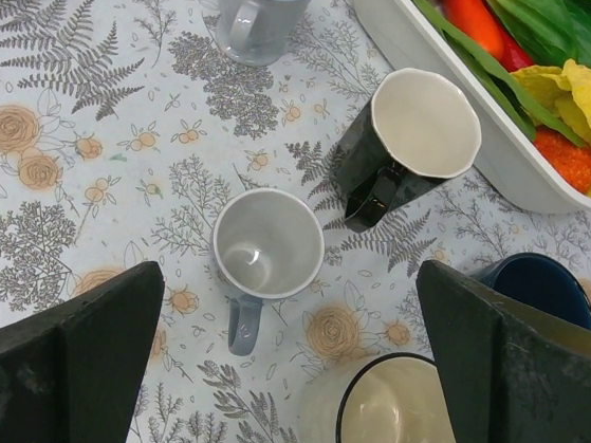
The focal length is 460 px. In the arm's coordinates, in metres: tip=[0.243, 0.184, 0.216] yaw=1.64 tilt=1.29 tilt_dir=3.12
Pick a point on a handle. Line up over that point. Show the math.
Handle: at (245, 307)
Where the gripper would land: (214, 345)
Gap right in the picture ≈ 0.010 m
Gap up in the picture ≈ 0.014 m
Picture right, in the arm's axes = (cos(yaw), sin(yaw)) = (cos(1.64), sin(1.64)) = (-0.069, 0.998)
Picture up, in the arm's axes = (-sin(yaw), cos(yaw)) = (-0.998, -0.069)
Move = gap right × picture right + gap up × picture up = 0.010 × (-0.069, 0.998) + 0.014 × (-0.998, -0.069) = (-0.015, 0.009) m
Target = tip + move = (0.243, 0.184) + (-0.015, 0.009) = (0.228, 0.193) m
Distance to move = √((-0.015)² + 0.009²) = 0.017 m
Lined up before the move (within 0.02 m)? 0.017 < 0.02, so yes
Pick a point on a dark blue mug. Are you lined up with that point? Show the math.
Dark blue mug: at (529, 277)
Where the gripper would land: (214, 345)
Gap right in the picture ≈ 0.228 m
Gap up in the picture ≈ 0.047 m
Picture right, in the arm's axes = (cos(yaw), sin(yaw)) = (cos(1.64), sin(1.64)) = (-0.069, 0.998)
Picture up, in the arm's axes = (-sin(yaw), cos(yaw)) = (-0.998, -0.069)
Move = gap right × picture right + gap up × picture up = 0.228 × (-0.069, 0.998) + 0.047 × (-0.998, -0.069) = (-0.063, 0.224) m
Target = tip + move = (0.243, 0.184) + (-0.063, 0.224) = (0.180, 0.408) m
Distance to move = √((-0.063)² + 0.224²) = 0.233 m
Lined up (within 0.02 m)? 0.233 ≥ 0.02, so no
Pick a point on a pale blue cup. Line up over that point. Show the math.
Pale blue cup: at (258, 26)
Where the gripper would land: (214, 345)
Gap right in the picture ≈ 0.012 m
Gap up in the picture ≈ 0.235 m
Picture right, in the arm's axes = (cos(yaw), sin(yaw)) = (cos(1.64), sin(1.64)) = (-0.069, 0.998)
Picture up, in the arm's axes = (-sin(yaw), cos(yaw)) = (-0.998, -0.069)
Move = gap right × picture right + gap up × picture up = 0.012 × (-0.069, 0.998) + 0.235 × (-0.998, -0.069) = (-0.235, -0.004) m
Target = tip + move = (0.243, 0.184) + (-0.235, -0.004) = (0.008, 0.180) m
Distance to move = √((-0.235)² + (-0.004)²) = 0.235 m
Lined up before the move (within 0.02 m)? 0.235 ≥ 0.02, so no
